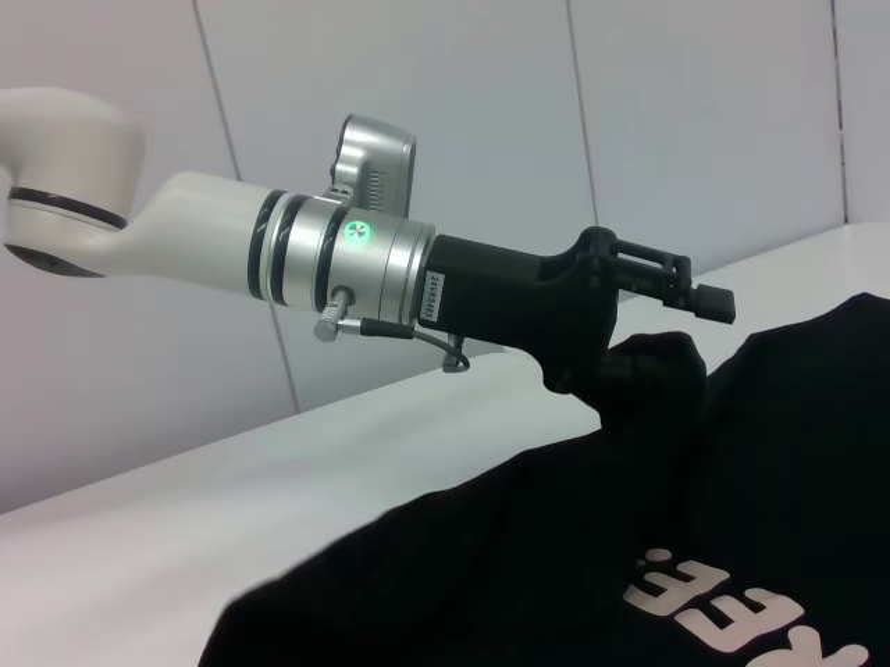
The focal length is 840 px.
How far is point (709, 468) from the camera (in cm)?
52.9
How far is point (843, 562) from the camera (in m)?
0.409
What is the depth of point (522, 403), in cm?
73.2
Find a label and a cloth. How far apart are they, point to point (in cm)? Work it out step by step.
Label: pixel (434, 284), depth ≈ 45.3 cm
Cloth: pixel (740, 482), depth ≈ 50.4 cm
Gap across the image ≈ 21.4 cm
Depth gap = 50.4 - 45.3 = 5.1 cm
Straight-line distance = √(gap across the image² + depth gap²) = √(21.4² + 5.1²) = 22.0 cm
